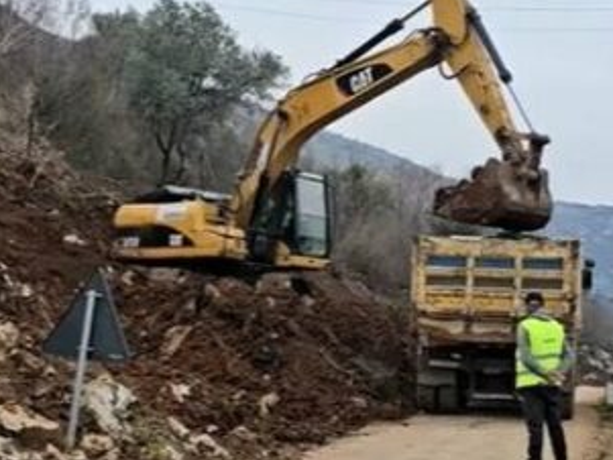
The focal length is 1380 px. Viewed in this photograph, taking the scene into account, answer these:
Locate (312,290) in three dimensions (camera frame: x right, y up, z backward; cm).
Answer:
(10, -98, -2233)

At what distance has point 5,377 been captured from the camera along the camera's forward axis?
485 inches

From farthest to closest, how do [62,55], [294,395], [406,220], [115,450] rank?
[406,220] > [62,55] > [294,395] > [115,450]

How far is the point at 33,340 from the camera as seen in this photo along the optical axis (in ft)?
47.3

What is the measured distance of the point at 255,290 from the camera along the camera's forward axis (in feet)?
66.3

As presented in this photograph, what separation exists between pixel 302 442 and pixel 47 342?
479 centimetres

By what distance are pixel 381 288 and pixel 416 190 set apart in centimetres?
2736

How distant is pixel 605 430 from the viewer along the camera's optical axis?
18.6 metres

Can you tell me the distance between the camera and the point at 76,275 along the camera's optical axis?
61.6 ft

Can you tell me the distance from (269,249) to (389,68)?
3.26 metres

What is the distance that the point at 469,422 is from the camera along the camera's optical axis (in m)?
18.6

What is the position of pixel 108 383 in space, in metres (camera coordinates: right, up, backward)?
(-1.92, -1.50, -13.32)

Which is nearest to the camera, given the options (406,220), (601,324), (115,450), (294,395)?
(115,450)

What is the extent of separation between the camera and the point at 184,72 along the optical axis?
41892 millimetres

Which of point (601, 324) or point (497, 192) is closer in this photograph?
point (497, 192)

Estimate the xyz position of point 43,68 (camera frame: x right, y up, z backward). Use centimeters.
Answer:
(-690, 425, -3620)

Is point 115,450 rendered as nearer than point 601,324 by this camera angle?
Yes

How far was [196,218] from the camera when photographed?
19721mm

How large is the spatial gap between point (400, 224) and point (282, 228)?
3784 cm

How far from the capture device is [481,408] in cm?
2045

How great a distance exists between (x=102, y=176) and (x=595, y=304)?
74.5 feet

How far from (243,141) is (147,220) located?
28083 millimetres

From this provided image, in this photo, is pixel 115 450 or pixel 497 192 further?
pixel 497 192
